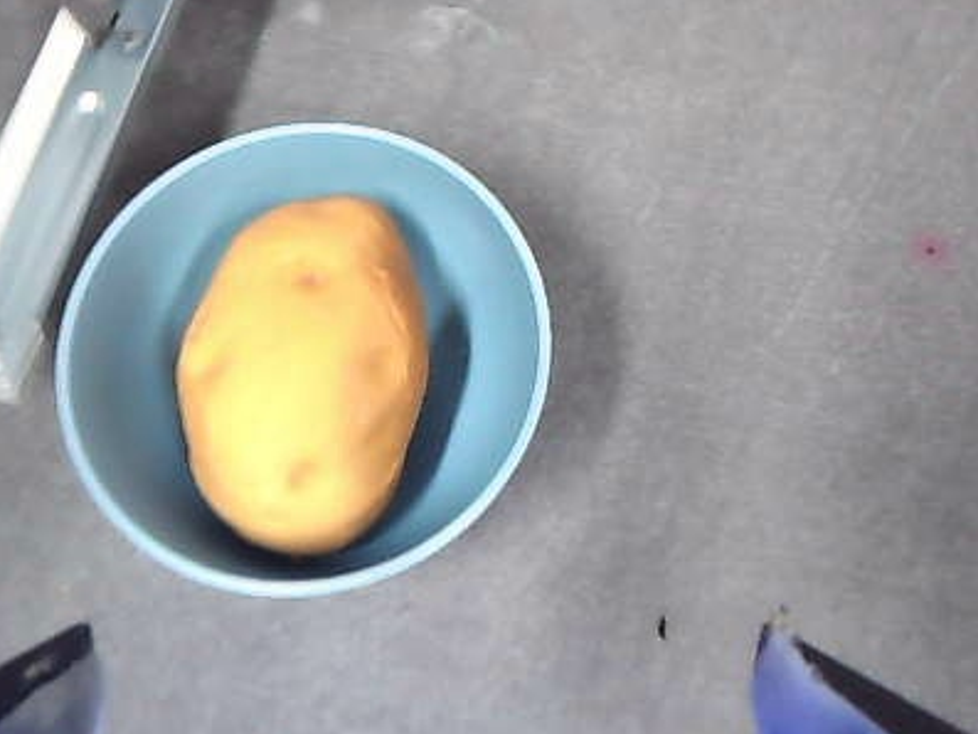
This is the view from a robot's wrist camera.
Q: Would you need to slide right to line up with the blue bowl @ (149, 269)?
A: no
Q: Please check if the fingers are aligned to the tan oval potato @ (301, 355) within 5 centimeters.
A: yes
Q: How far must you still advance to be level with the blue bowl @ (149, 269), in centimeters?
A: 18 centimeters
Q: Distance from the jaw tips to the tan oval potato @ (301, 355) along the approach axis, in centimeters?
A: 14 centimeters
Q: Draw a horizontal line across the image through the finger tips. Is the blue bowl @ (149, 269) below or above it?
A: above
